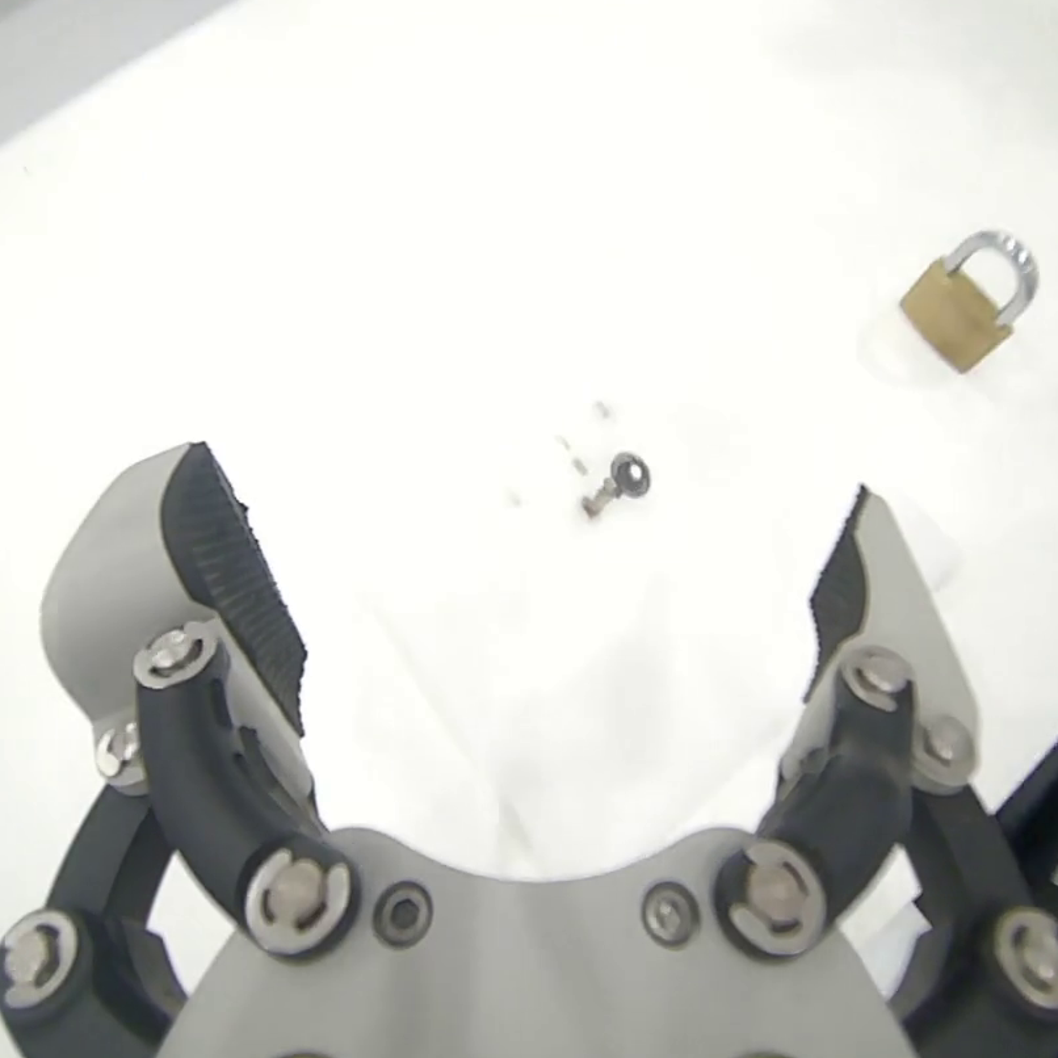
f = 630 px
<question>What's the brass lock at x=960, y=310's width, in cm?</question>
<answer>About 5.5 cm, judging by the image.</answer>
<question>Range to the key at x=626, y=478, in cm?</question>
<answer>27.2 cm, roughly.</answer>
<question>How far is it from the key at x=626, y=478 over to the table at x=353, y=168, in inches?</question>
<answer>Approximately 9.1 in.</answer>
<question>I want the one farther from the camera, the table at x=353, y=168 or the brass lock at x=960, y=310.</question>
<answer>That would be the table.</answer>
